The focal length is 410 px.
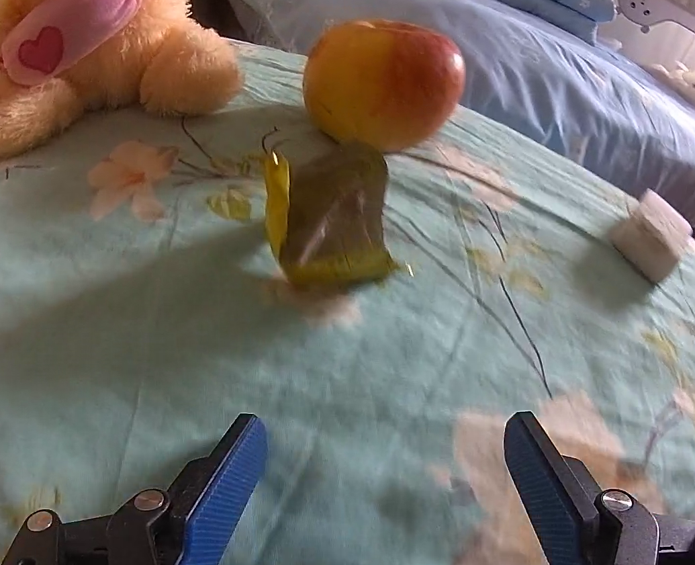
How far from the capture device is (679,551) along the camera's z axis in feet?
0.158

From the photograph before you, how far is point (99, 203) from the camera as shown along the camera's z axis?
6.75 inches

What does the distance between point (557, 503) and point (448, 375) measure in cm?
8.0

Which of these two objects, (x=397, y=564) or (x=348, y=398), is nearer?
(x=397, y=564)

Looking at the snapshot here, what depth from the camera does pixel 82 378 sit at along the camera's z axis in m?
0.116

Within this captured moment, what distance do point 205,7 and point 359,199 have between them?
192.1 centimetres

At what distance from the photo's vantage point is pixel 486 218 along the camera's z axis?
0.724 ft

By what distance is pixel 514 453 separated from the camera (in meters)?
0.102

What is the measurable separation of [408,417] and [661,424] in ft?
0.437

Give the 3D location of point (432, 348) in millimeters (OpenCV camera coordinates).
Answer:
(32, 25, 156)

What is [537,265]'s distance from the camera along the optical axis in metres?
0.205

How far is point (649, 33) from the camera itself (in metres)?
1.379

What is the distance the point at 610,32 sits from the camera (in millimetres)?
1594

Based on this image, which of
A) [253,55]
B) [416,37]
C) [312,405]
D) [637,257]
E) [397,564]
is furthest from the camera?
[253,55]

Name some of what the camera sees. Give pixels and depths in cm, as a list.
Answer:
- crumpled yellow-green snack wrapper (333,221): 13.0 cm
- teal flowered table cloth (200,355): 13.4 cm
- apple (382,82): 19.5 cm

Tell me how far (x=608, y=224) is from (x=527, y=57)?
0.250 m

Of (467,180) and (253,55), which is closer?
(467,180)

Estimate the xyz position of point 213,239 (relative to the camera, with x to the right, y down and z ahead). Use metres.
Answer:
(-0.057, -0.019, 0.170)
